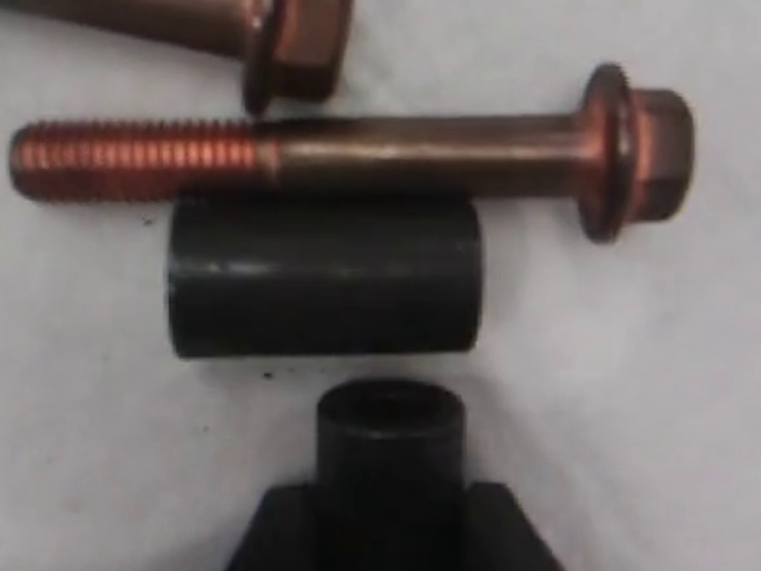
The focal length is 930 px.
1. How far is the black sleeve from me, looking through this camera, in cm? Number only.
10.2
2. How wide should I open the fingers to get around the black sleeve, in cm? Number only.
1.8
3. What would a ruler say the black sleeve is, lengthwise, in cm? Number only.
3.5
